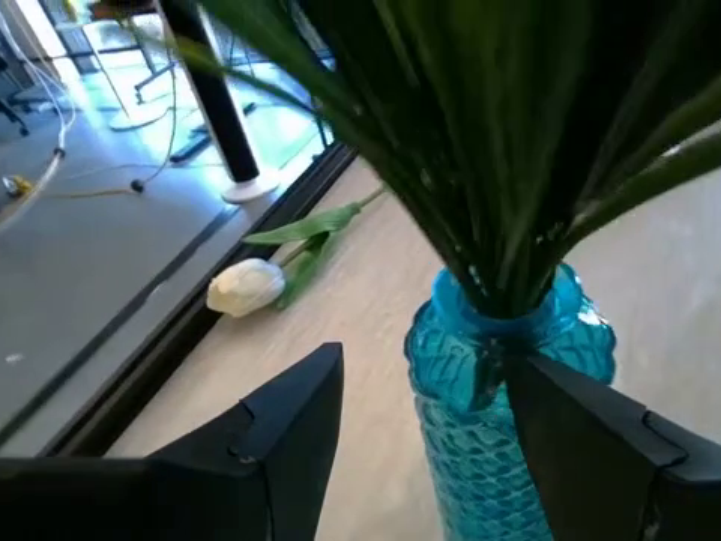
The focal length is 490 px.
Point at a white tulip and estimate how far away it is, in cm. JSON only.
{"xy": [248, 286], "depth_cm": 30.4}
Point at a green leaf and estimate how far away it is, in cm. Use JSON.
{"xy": [325, 223], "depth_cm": 36.4}
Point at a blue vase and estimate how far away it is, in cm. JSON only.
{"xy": [488, 498], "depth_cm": 13.5}
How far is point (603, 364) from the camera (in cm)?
11.6
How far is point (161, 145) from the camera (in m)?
2.520
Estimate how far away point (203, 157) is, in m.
2.341
